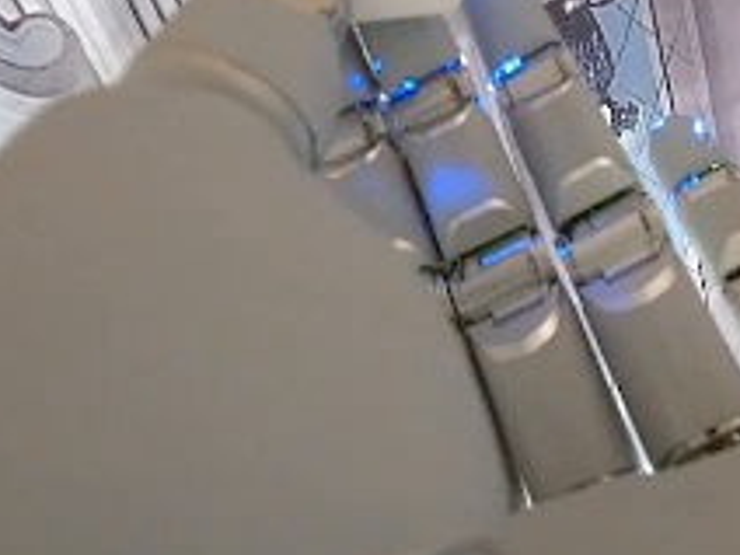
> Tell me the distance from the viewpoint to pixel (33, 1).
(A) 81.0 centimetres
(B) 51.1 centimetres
(B)
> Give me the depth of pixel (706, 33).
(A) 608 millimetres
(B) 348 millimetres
(A)
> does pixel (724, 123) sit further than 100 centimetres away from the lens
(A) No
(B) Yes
(A)
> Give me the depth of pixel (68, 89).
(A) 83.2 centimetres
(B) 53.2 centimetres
(B)
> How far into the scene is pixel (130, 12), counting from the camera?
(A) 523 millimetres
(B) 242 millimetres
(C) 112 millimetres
(A)
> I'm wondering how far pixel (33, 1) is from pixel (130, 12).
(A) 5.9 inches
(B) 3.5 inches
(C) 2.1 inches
(C)
